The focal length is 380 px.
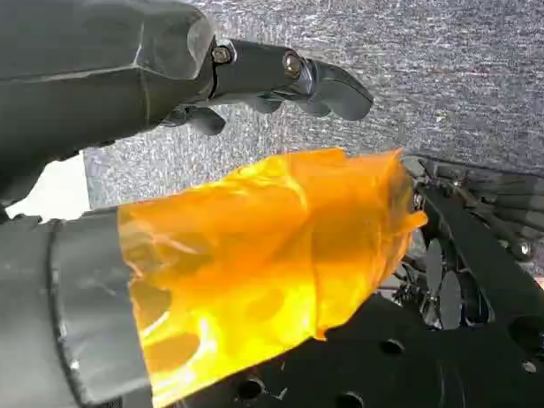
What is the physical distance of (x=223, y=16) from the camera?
2.412ft

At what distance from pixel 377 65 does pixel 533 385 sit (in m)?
0.504

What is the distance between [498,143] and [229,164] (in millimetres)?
523

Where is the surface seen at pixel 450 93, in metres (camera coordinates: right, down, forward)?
(0.256, -0.158, 0.539)

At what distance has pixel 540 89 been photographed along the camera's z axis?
47.7cm

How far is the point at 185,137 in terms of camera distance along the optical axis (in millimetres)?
906

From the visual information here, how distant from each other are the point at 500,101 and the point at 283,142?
371 mm

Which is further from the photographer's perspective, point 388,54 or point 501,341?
point 388,54

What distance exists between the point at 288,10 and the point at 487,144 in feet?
1.285

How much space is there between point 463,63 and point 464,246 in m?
0.309

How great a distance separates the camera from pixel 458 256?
33.0cm

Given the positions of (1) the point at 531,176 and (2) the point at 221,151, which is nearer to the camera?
(1) the point at 531,176

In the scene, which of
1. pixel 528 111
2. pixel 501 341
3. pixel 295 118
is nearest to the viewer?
pixel 501 341

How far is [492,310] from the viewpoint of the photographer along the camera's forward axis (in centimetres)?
25.8

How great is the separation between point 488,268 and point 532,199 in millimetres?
267

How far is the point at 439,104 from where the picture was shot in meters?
0.551

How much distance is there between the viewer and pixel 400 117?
0.590 metres

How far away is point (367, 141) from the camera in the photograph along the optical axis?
634 mm

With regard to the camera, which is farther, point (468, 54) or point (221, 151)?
point (221, 151)

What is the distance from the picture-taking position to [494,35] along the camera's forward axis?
0.490m

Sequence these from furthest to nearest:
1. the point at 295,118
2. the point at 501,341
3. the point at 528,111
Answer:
the point at 295,118 > the point at 528,111 > the point at 501,341

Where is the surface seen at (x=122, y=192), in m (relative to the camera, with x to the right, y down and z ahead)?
(-0.452, -0.033, 1.140)

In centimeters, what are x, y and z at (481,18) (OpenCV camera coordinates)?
(27.5, -24.3, 49.3)
